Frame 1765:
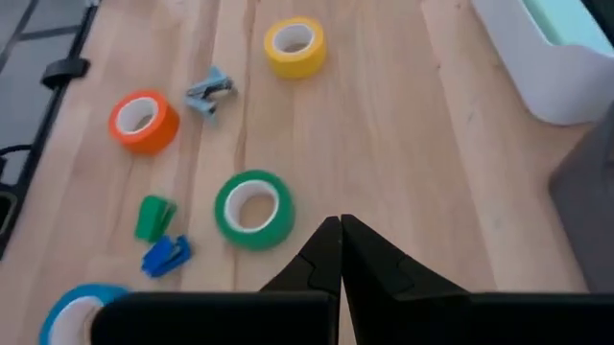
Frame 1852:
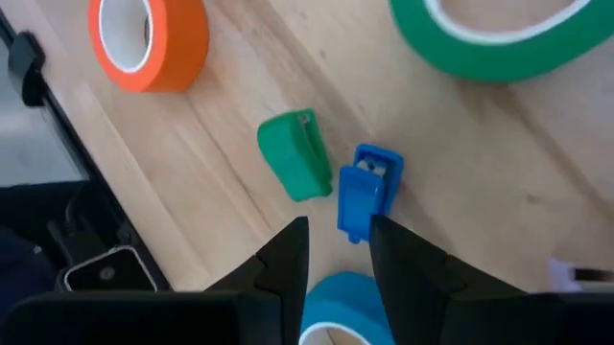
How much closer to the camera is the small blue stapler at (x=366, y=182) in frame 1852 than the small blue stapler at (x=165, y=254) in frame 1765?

12.9cm

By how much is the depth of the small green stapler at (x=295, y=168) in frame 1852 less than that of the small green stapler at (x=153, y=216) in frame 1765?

12.9cm

